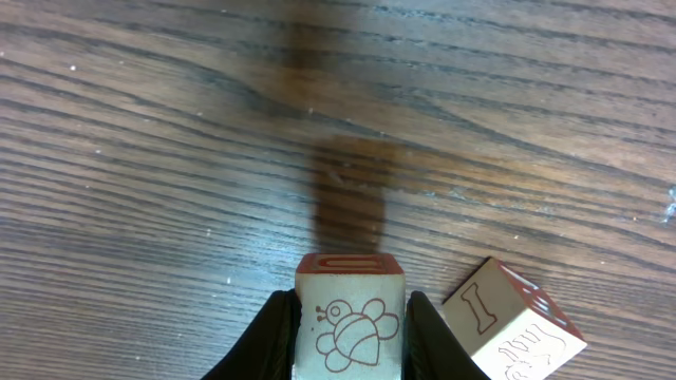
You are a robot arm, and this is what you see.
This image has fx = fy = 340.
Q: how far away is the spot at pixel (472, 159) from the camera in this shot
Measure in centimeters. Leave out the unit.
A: 11.8
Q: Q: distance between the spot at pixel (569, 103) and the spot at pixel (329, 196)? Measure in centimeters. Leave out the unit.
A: 8.5
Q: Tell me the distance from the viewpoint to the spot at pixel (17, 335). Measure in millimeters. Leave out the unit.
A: 143
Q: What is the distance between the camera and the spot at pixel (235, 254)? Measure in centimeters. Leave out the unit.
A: 13.1
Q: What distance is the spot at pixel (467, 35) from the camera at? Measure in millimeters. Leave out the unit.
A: 102
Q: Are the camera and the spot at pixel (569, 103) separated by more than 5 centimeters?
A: Yes.
